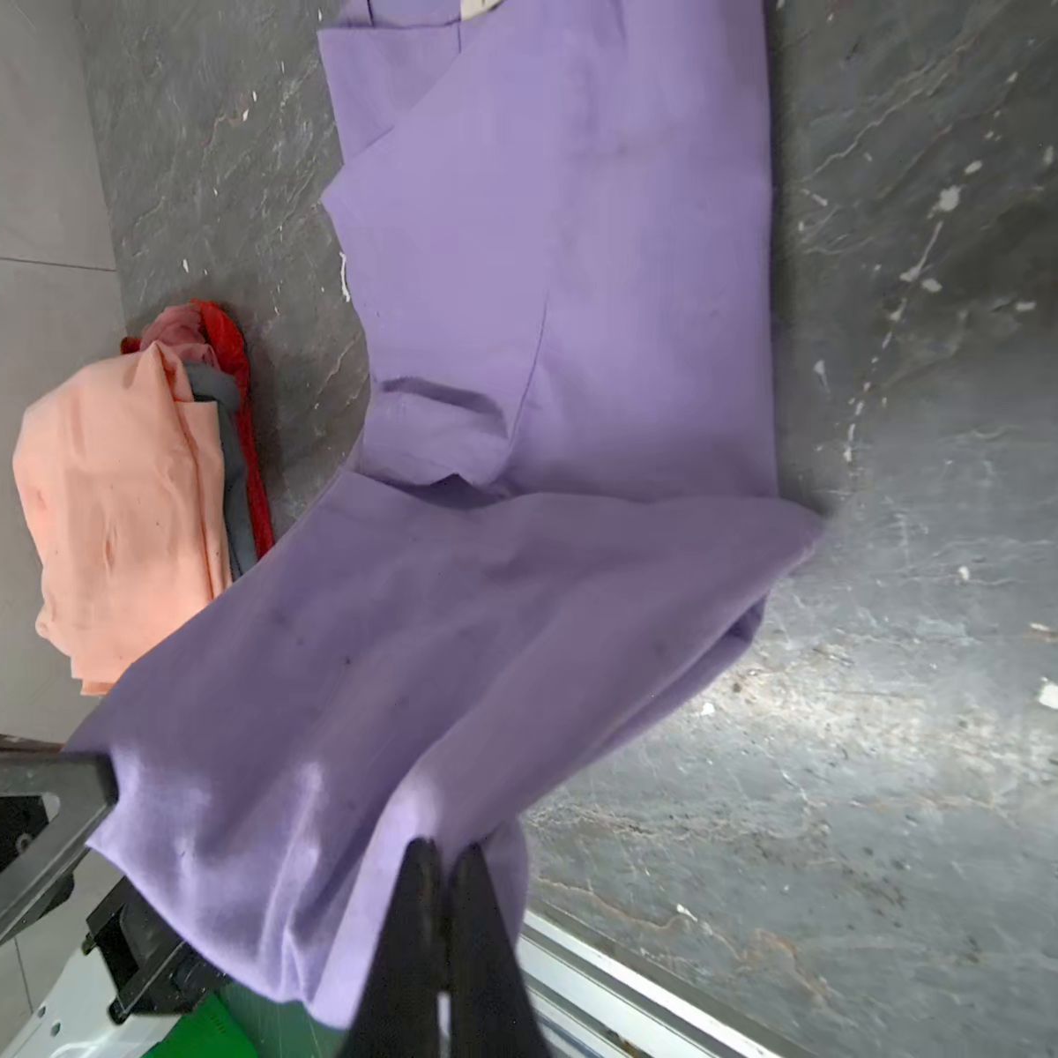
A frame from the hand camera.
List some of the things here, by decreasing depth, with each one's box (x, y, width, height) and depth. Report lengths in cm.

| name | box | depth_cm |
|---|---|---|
| red cloth | [121, 300, 154, 258] | 42.0 |
| folded peach cloth | [12, 343, 218, 352] | 41.1 |
| gray cloth | [183, 362, 74, 218] | 38.2 |

